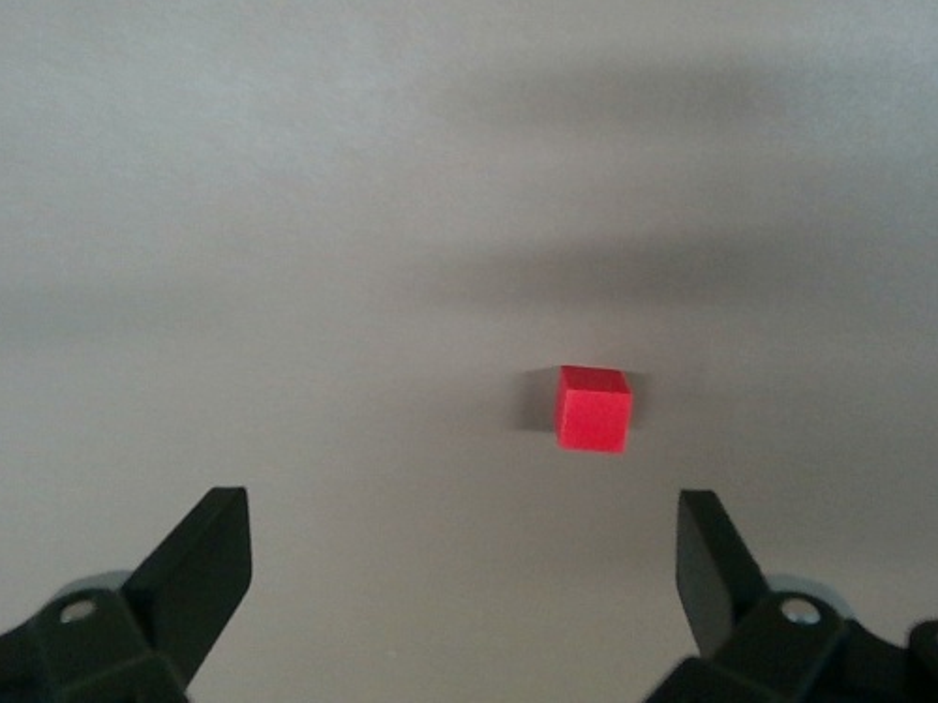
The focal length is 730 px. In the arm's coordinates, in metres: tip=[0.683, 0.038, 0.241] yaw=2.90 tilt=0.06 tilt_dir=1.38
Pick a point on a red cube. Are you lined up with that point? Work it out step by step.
Red cube: pixel (593, 407)
Where the gripper would land: (490, 309)
Offset right in the picture: about 0.054 m
Offset up in the picture: about -0.047 m
Picture right, in the arm's axes = (cos(yaw), sin(yaw)) = (cos(2.90), sin(2.90)) = (-0.971, 0.239)
Picture up, in the arm's axes = (-sin(yaw), cos(yaw)) = (-0.239, -0.971)
Move = offset right * picture right + offset up * picture up = 0.054 * (-0.971, 0.239) + (-0.047) * (-0.239, -0.971) = (-0.041, 0.059) m
Target = tip + move = (0.683, 0.038) + (-0.041, 0.059) = (0.642, 0.097) m
Distance to move = sqrt((-0.041)^2 + 0.059^2) = 0.072 m
Lined up (within 0.02 m)? 0.072 >= 0.02, so no
